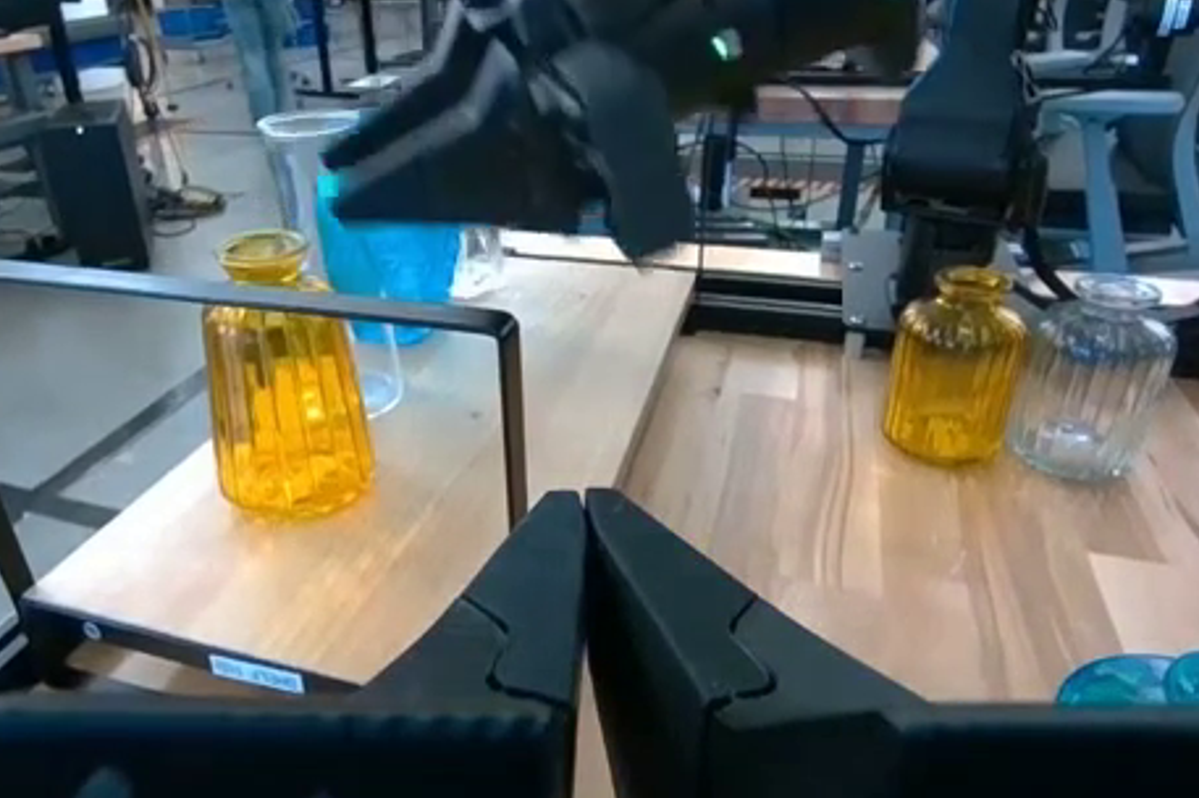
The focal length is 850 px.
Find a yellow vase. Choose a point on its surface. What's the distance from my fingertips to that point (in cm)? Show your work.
Where the fingertips would meet: pixel (590, 532), depth ≈ 11.0 cm
Yellow vase: pixel (958, 350), depth ≈ 43.0 cm
Ahead = object depth − fingertip depth = 43.0 − 11.0 = 32.0 cm
Right of the fingertips ≈ 21.7 cm
Down from the fingertips ≈ -3.6 cm
Total distance = √(ahead² + right² + down²) = √(32.0² + 21.7² + (-3.6)²) = 38.8 cm
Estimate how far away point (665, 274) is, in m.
0.60
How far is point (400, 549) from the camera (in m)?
0.34
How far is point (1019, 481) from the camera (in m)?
0.44
